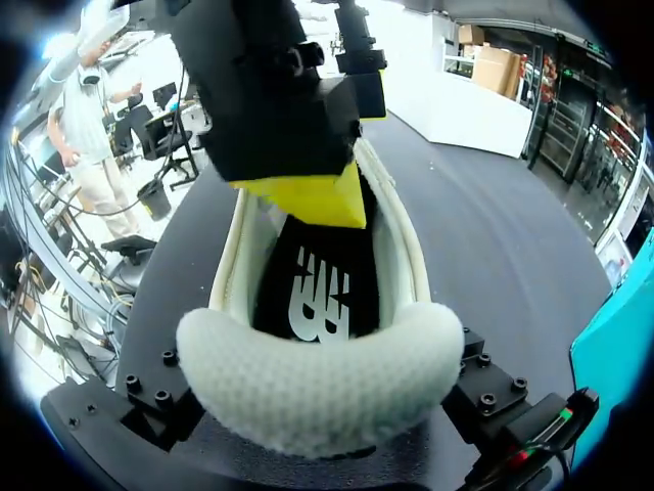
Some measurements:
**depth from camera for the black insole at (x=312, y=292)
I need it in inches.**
4.2in

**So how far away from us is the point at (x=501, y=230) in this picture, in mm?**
192mm

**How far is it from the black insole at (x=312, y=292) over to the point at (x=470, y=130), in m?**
0.450m

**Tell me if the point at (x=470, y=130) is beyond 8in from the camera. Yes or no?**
yes

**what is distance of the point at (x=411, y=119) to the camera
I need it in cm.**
40.9cm

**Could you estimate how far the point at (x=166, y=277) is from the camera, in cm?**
15.6cm

